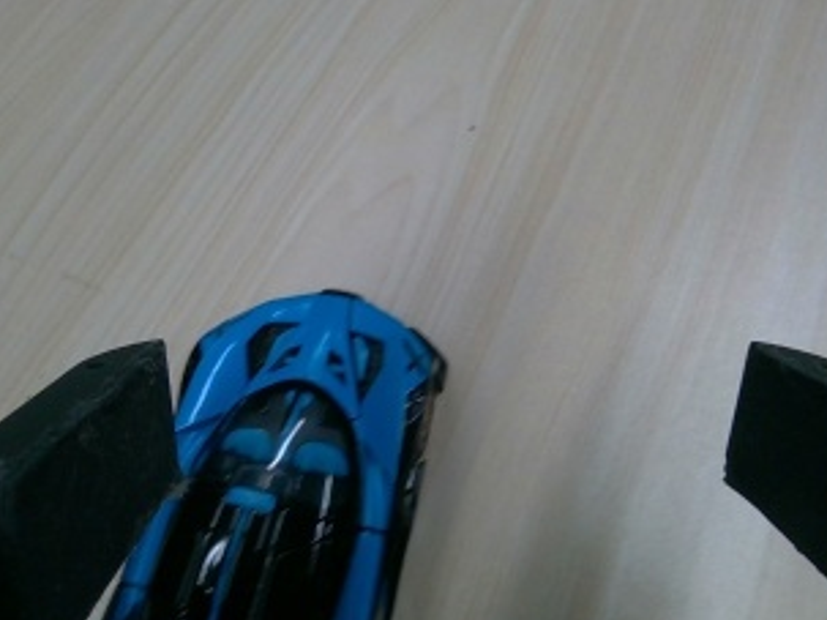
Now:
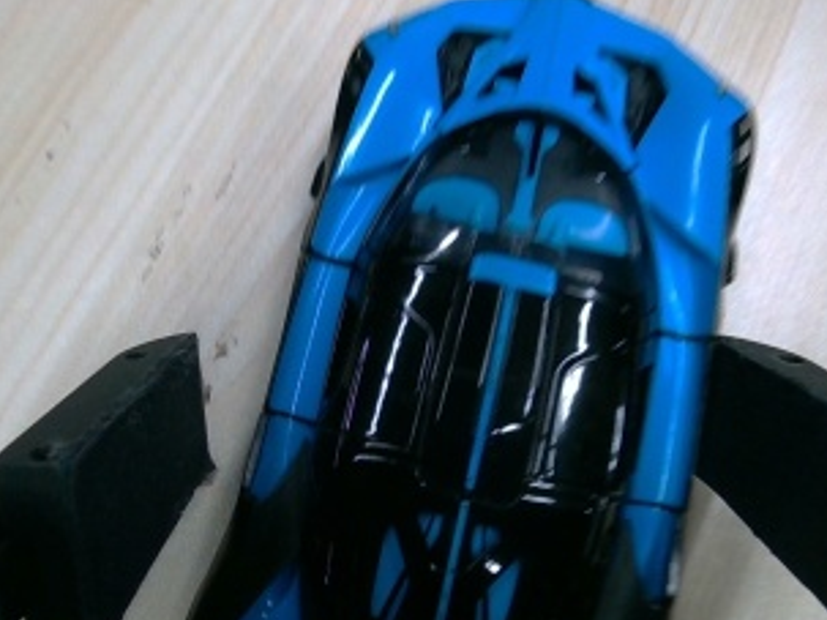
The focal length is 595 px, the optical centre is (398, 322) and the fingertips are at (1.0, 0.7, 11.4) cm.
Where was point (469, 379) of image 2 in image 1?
[218, 570]
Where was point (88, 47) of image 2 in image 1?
[60, 322]
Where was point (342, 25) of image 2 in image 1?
[219, 305]
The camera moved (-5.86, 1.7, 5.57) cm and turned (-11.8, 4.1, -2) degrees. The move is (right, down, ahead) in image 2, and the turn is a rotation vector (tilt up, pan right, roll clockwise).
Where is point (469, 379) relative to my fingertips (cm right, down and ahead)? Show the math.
Match in image 1: (218, 570)
Lens distortion: small
Corrected for the turn = (218, 570) rotated by (11.8, -4.1, 2) degrees = (177, 433)
Shift in x = 177 - 469 = -292 px
Pixels from centre = 177 - 398 = -221 px
Depth = (focal length * move right - pixels from centre * move ahead) / shift = (595 * (-5.86) - (-221) * 5.57) / (-292) = (-3486.7 - (-1230.97)) / (-292) = -2255.73 / (-292) = 7.7 cm
Right of the camera = (x - centre x) * depth / focal length = (469 - 398) * 7.7 / 595 = 0.9 cm
Down from the camera = (y - centre y) * depth / focal length = (379 - 322) * 7.7 / 595 = 0.7 cm
Offset = (right, down, depth) - fingertips = (0.9, 0.7, 7.7) - (1.0, 0.7, 11.4) = (-0.1, 0.0, -3.7) cm
If I closed now, would that point be between the fingertips? maybe
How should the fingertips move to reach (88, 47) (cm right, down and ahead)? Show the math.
Match in image 1: (60, 322)
Lens distortion: small
Corrected for the turn = (60, 322) rotated by (11.8, -4.1, 2) degrees = (-6, 181)
Shift in y = 181 - 47 = 134 px
Pixels from centre = 181 - 322 = -141 px
Depth = (focal length * move down - pixels from centre * move ahead) / shift = (595 * 1.7 - (-141) * 5.57) / 134 = (1011.5 - (-785.37)) / 134 = 1796.87 / 134 = 13.4 cm
Right of the camera: about -7.1 cm
Down from the camera: about -6.3 cm
Offset = (right, down, depth) - fingertips = (-7.1, -6.3, 13.4) - (1.0, 0.7, 11.4) = (-8.1, -7.0, 2.0) cm
If I closed now, would that point be between the fingertips? no
